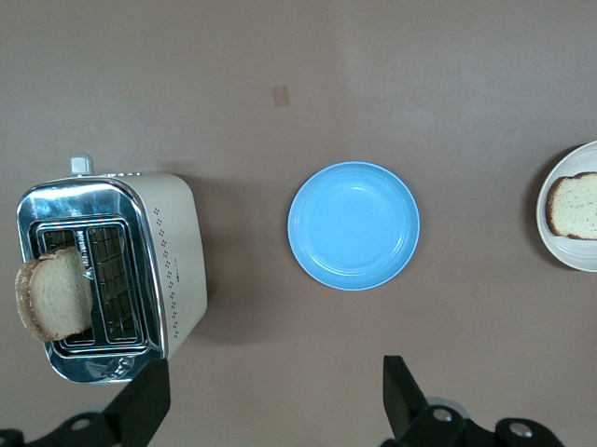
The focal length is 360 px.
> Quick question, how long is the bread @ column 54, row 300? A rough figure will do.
Probably 10 centimeters.
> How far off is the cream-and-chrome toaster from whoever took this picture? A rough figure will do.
The depth is 40 centimeters.
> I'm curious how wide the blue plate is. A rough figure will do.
Probably around 20 centimeters.
